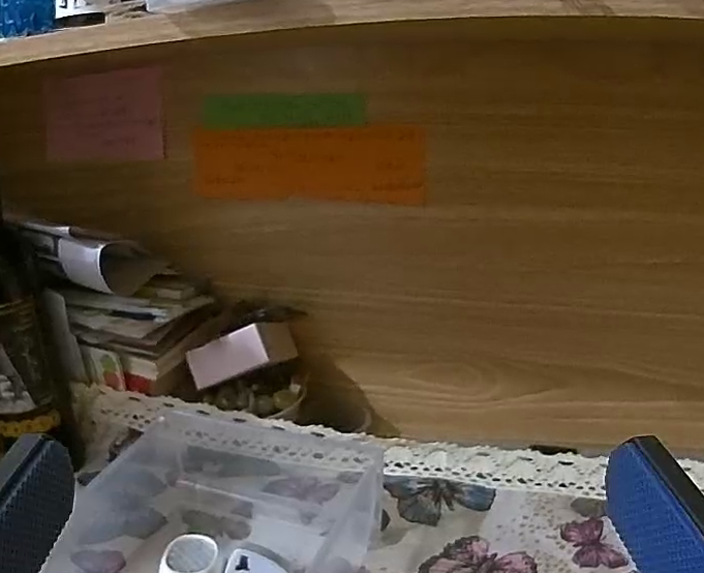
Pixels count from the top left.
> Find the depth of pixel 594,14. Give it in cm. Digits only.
23.8
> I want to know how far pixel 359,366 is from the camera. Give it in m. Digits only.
0.574
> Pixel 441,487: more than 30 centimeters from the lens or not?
Yes.
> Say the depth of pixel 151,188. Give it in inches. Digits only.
22.7
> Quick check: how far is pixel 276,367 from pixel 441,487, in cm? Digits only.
18.3
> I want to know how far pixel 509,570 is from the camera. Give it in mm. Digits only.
384
